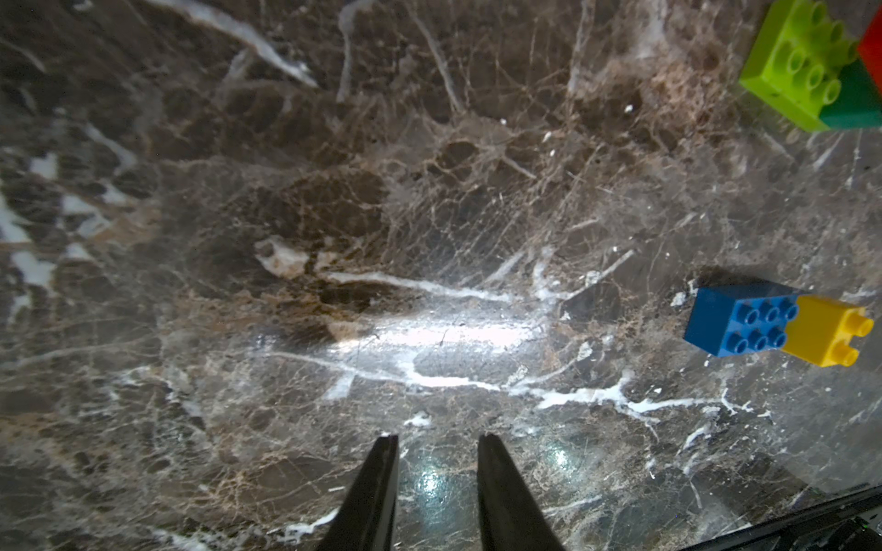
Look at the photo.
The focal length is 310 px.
Q1. Looking from the bottom of the picture upward, is the lime brick at [776, 64] seen later than the blue brick at [739, 318]?
A1. yes

Q2. After a vertical flip (top swapped with bottom), which half of the image would the lime brick at [776, 64] be in, left or right?
A2. right

Q3. If this image were a map with north pointing down, which of the lime brick at [776, 64] or the blue brick at [739, 318] would lie further north?
A3. the blue brick

Q4. Swiping the blue brick at [739, 318] away from the gripper: left or right, from the camera's view?
A4. right

